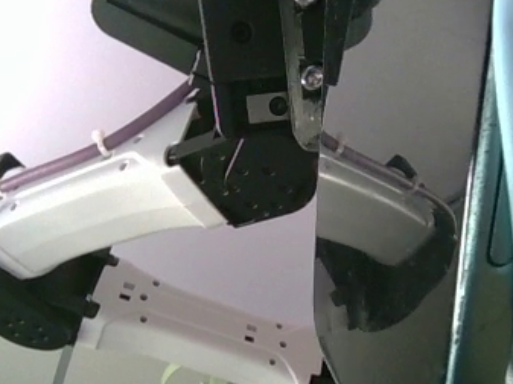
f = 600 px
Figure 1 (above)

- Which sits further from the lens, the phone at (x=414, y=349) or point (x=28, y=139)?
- Point (x=28, y=139).
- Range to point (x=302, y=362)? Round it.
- Approx. 19 inches.
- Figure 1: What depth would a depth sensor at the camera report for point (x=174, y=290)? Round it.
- Approx. 19 inches.
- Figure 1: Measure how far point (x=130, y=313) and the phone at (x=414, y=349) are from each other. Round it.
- Approx. 16 inches.
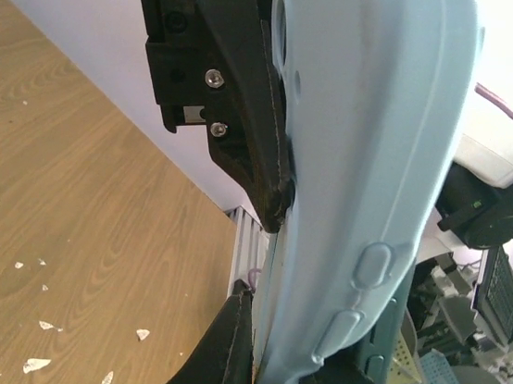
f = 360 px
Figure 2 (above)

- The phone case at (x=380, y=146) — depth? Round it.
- Approx. 2 inches.
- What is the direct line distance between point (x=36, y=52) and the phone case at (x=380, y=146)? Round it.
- Approx. 24 inches.
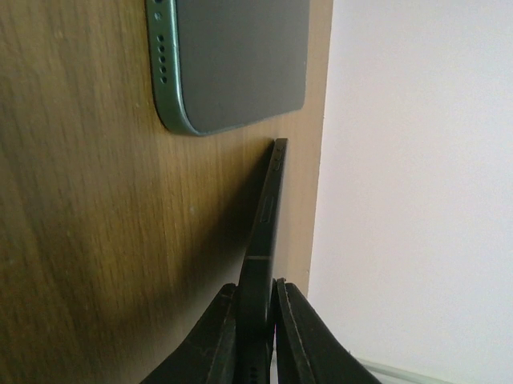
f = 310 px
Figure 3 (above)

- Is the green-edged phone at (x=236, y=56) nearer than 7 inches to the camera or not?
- Yep.
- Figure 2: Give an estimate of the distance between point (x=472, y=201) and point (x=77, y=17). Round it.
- Approx. 25 inches.
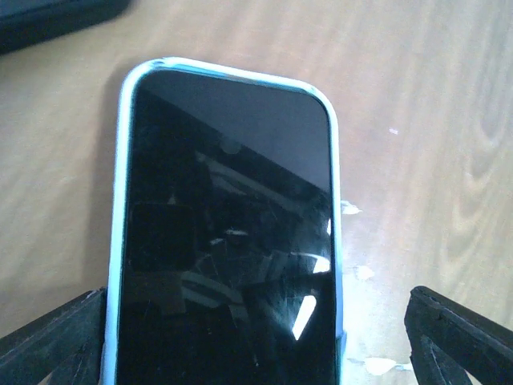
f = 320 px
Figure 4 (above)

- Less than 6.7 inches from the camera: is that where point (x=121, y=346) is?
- Yep.
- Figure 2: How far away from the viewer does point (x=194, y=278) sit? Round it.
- Approx. 22 inches.
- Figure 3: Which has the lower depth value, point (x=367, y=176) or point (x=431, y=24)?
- Point (x=431, y=24).
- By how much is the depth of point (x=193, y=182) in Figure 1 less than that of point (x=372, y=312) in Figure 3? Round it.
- 8 inches.
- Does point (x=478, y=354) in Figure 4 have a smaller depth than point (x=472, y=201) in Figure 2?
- Yep.
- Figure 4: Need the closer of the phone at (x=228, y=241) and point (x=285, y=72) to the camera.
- The phone at (x=228, y=241).
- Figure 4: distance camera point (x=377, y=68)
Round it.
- Approx. 6 inches.
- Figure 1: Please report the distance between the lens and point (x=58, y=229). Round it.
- Approx. 15 inches.
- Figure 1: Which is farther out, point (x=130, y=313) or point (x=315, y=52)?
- Point (x=130, y=313).
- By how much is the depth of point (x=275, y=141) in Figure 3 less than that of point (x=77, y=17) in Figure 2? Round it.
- 16 inches.
